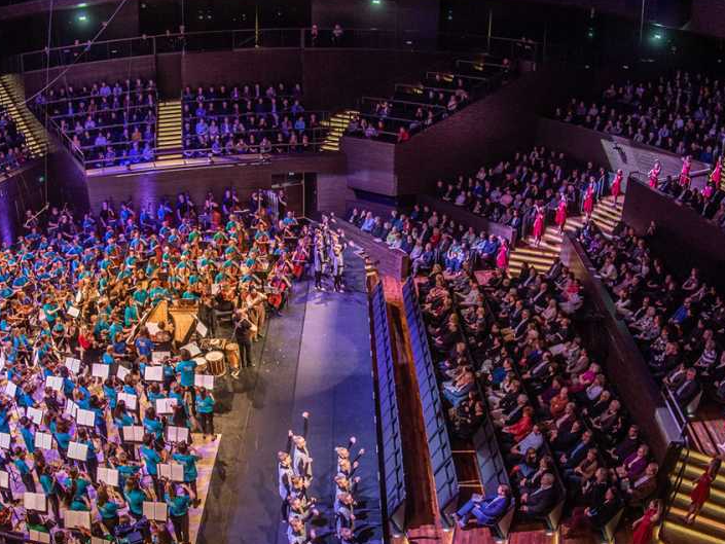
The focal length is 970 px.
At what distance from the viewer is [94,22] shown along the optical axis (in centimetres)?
3060

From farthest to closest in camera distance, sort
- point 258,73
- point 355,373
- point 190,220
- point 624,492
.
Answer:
1. point 258,73
2. point 190,220
3. point 355,373
4. point 624,492

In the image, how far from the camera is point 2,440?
1346 cm

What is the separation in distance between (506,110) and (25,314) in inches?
600

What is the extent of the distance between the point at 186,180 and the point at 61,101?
464cm

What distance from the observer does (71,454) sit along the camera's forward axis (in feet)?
42.3

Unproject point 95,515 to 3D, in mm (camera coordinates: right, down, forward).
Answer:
(-3472, 3162, 12282)

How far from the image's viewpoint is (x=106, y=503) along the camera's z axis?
12.1m

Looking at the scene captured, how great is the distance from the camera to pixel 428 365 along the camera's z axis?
1663cm

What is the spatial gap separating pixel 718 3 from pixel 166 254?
16327mm

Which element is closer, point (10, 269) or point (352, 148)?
point (10, 269)

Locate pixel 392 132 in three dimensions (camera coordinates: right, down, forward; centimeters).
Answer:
(80, -379, 2701)

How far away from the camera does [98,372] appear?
15.4 meters

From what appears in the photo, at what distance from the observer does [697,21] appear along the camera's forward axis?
90.6 ft

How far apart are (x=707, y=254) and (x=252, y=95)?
14854 mm

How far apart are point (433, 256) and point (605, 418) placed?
30.2 feet

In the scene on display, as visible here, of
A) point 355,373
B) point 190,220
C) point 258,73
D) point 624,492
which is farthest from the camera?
point 258,73

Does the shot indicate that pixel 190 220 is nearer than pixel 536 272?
No

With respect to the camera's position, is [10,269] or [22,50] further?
[22,50]

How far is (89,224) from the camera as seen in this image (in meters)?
24.8

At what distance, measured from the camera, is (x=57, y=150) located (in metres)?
26.8

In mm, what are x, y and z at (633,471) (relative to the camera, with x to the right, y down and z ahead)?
(3580, 2639, 12723)

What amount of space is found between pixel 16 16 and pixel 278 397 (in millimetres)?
17820
